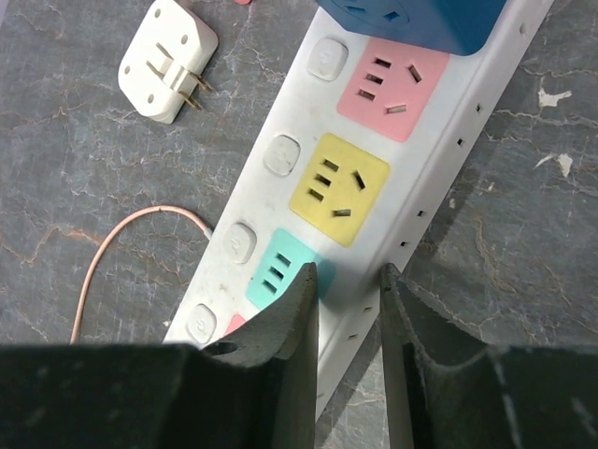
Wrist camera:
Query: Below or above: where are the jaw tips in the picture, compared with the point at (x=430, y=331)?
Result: Above.
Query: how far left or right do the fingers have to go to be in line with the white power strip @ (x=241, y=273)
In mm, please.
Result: 47 millimeters to the left.
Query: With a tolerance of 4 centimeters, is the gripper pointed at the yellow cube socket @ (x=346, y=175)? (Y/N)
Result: Y.
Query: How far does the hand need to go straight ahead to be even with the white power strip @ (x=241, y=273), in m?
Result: 0.011 meters.
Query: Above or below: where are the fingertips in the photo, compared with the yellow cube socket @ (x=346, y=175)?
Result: Below.
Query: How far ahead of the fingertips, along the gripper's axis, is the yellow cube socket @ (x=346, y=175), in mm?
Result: 27 millimeters.
